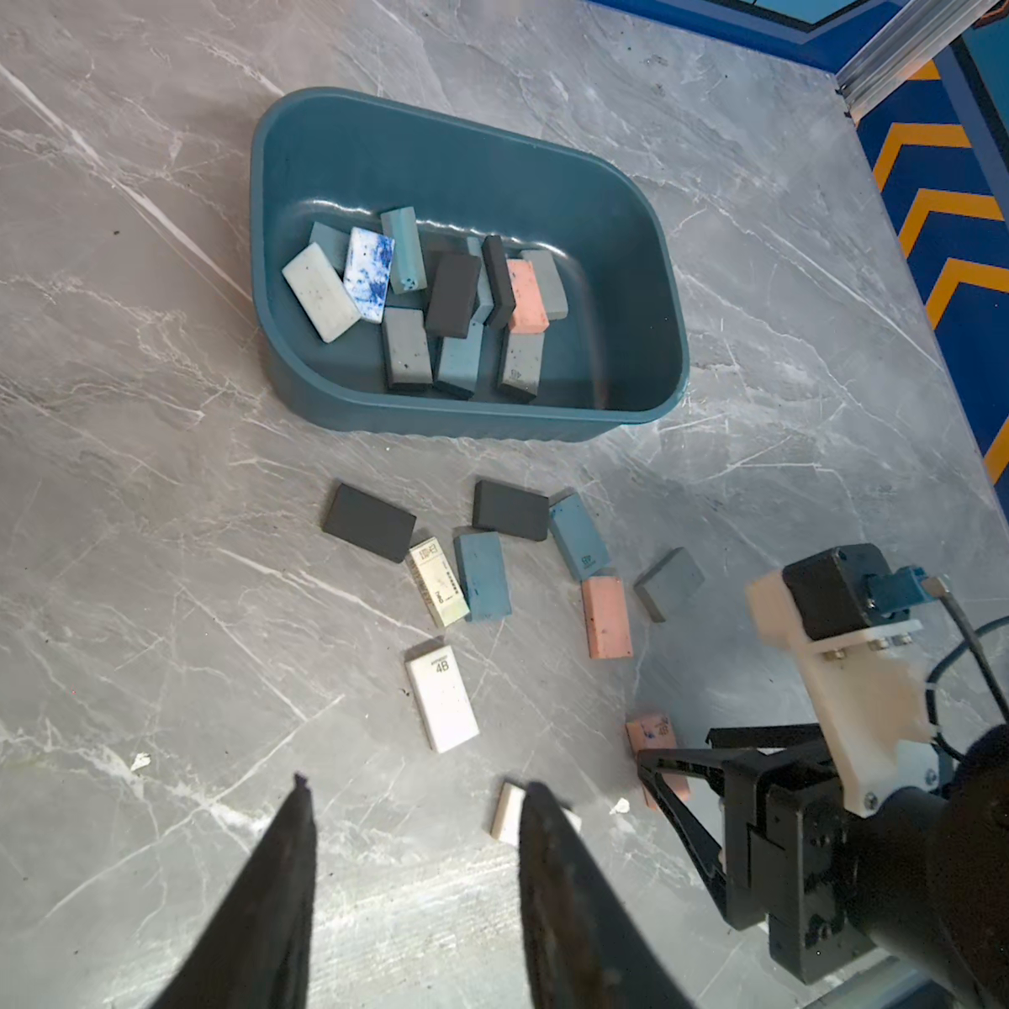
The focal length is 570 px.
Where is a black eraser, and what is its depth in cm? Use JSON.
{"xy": [365, 520], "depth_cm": 29.4}
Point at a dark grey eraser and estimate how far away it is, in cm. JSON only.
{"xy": [454, 282], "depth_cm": 33.0}
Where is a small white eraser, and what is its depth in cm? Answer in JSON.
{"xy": [437, 684], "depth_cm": 28.6}
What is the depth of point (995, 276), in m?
0.57
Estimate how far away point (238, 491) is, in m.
0.28
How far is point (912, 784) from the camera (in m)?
0.22
